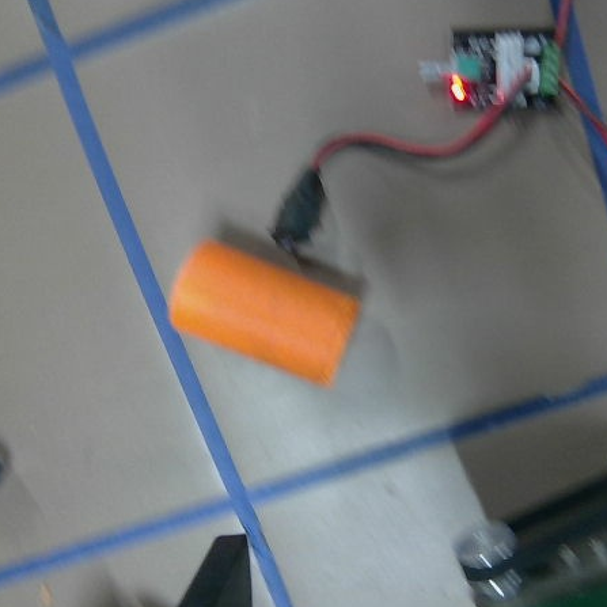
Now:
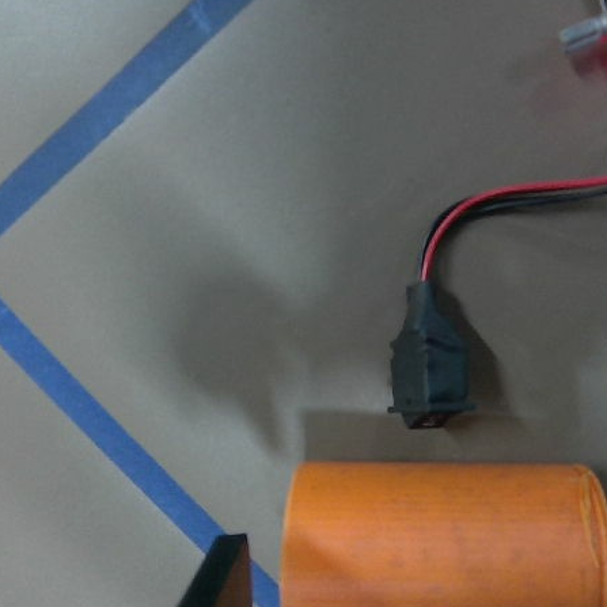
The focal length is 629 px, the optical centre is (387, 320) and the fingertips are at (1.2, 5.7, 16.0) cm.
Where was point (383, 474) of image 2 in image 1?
[251, 260]
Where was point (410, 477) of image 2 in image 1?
[265, 267]
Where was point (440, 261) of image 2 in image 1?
[325, 163]
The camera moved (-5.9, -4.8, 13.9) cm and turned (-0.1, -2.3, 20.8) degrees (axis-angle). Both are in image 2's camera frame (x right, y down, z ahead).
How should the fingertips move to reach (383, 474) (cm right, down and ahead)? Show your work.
In image 1: (251, 260)
Lens distortion: small
With the camera's turn undone = (251, 260) rotated by (0.1, 2.3, -20.8) degrees = (264, 307)
Parallax in y = 307 − 474 = -167 px
Pixels from centre = 307 − 320 = -13 px
Depth = (focal length × move down − pixels from centre × move ahead) ÷ parallax = (629 × (-4.8) − (-13) × 13.9) ÷ (-167) = (-3019.2 − (-180.7)) ÷ (-167) = -2838.5 ÷ (-167) = 17.0 cm
Right of the camera = (x − centre x) × depth ÷ focal length = (383 − 387) × 17.0 ÷ 629 = -0.1 cm
Down from the camera = (y − centre y) × depth ÷ focal length = (474 − 320) × 17.0 ÷ 629 = 4.2 cm
Offset = (right, down, depth) − fingertips = (-0.1, 4.2, 17.0) − (1.2, 5.7, 16.0) = (-1.3, -1.5, 1.0) cm
Between the fingers? maybe
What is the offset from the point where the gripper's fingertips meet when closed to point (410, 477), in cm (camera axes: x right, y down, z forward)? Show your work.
In image 1: (265, 267)
Lens distortion: small
With the camera's turn undone = (265, 267) rotated by (0.1, 2.3, -20.8) degrees = (280, 308)
Parallax in y = 308 − 477 = -169 px
Pixels from centre = 308 − 320 = -12 px
Depth = (focal length × move down − pixels from centre × move ahead) ÷ parallax = (629 × (-4.8) − (-12) × 13.9) ÷ (-169) = (-3019.2 − (-166.8)) ÷ (-169) = -2852.4 ÷ (-169) = 16.9 cm
Right of the camera = (x − centre x) × depth ÷ focal length = (410 − 387) × 16.9 ÷ 629 = 0.6 cm
Down from the camera = (y − centre y) × depth ÷ focal length = (477 − 320) × 16.9 ÷ 629 = 4.2 cm
Offset = (right, down, depth) − fingertips = (0.6, 4.2, 16.9) − (1.2, 5.7, 16.0) = (-0.6, -1.5, 0.9) cm
Between the fingers? maybe
